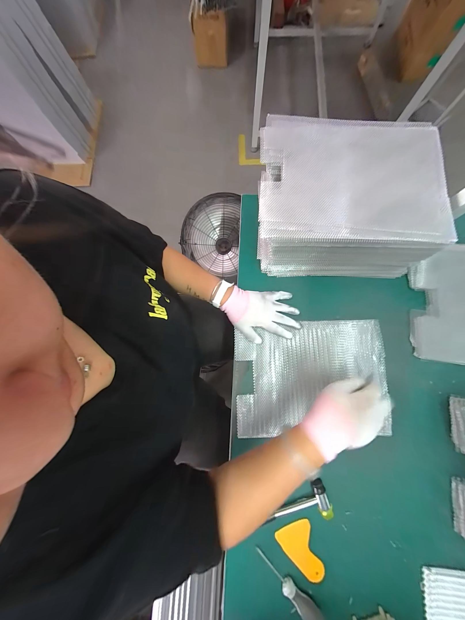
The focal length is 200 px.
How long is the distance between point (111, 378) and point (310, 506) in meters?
0.457

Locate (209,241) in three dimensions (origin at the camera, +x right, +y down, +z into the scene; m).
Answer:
(-0.113, -0.340, 0.998)

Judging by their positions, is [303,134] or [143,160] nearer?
[303,134]

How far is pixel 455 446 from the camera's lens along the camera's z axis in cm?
40.0

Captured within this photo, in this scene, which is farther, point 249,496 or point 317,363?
point 317,363

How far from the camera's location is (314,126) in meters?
0.411

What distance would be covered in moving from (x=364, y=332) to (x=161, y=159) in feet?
6.758

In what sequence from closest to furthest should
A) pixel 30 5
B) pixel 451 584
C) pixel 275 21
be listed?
pixel 451 584 < pixel 30 5 < pixel 275 21

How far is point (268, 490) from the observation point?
0.285m

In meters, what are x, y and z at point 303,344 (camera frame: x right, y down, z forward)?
(0.169, 0.081, 0.474)

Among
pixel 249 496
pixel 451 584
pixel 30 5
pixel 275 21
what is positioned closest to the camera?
pixel 249 496

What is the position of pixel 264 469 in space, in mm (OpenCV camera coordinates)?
(47, 238, 297)

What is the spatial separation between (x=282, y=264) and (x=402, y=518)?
0.570 meters

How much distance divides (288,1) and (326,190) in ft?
8.089

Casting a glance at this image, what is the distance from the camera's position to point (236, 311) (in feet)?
1.513

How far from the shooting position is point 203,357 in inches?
26.43

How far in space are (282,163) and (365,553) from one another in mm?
784

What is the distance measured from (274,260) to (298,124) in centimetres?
27.5

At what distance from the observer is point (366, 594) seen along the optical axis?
0.375m

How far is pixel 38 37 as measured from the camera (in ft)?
3.879

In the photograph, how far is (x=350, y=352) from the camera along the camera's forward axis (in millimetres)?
455

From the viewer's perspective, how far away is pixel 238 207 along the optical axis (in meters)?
0.936

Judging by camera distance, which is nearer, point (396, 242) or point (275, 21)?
point (396, 242)
